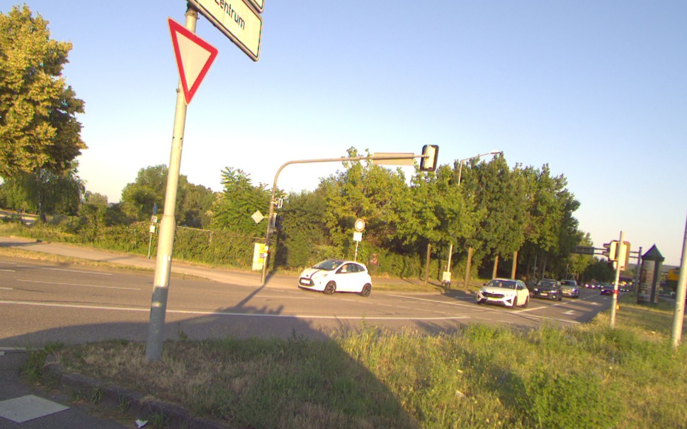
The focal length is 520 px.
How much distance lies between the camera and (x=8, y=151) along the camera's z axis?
1890 centimetres

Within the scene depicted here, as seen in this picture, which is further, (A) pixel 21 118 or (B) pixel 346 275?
(B) pixel 346 275

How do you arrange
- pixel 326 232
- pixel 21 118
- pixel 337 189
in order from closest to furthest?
1. pixel 21 118
2. pixel 337 189
3. pixel 326 232

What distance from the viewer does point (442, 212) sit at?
3455cm

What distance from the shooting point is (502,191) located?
42.1m

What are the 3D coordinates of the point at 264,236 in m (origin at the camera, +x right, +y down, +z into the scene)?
(-5.05, 1.36, 32.43)

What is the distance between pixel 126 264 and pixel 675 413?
2071 cm

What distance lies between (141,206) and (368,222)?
4624 cm

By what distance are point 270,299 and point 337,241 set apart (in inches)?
769

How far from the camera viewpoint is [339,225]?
3752 centimetres

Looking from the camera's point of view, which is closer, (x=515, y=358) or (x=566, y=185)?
(x=515, y=358)

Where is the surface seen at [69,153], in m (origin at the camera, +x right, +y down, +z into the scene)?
(-12.09, -2.61, 22.07)

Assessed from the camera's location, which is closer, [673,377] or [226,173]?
[673,377]

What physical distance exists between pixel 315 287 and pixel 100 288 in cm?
991

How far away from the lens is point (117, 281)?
15.4 m

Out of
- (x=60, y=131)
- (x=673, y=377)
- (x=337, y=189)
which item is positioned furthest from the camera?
(x=337, y=189)

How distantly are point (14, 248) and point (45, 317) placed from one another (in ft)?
55.4

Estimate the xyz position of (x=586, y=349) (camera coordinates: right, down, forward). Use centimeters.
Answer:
(492, 266, 1077)

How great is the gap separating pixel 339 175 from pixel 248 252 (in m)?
11.4

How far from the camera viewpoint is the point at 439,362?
6521mm

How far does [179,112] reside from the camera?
211 inches

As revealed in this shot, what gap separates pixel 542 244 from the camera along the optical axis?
62932 millimetres

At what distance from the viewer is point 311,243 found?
1348 inches
